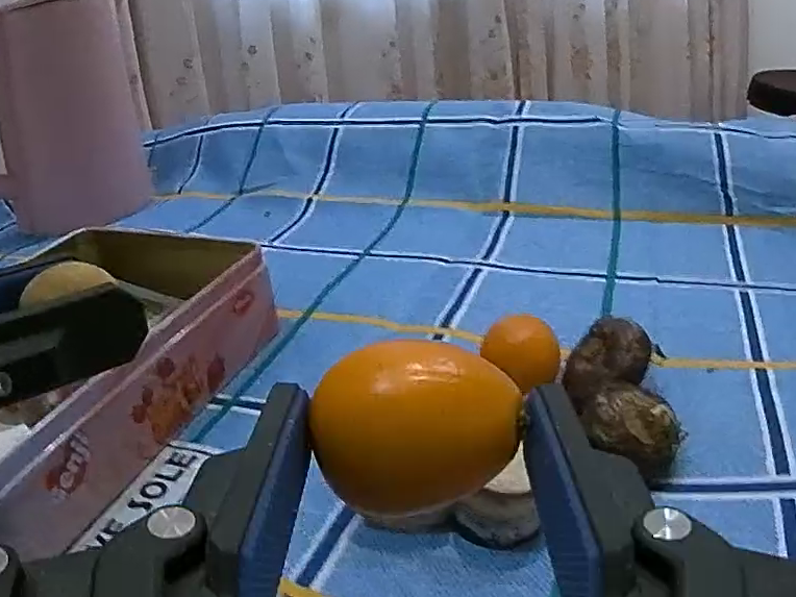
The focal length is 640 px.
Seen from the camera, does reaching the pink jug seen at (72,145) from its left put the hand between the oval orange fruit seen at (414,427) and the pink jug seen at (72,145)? no
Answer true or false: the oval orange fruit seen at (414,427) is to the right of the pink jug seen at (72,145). true
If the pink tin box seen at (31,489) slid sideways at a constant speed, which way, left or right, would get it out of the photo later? right
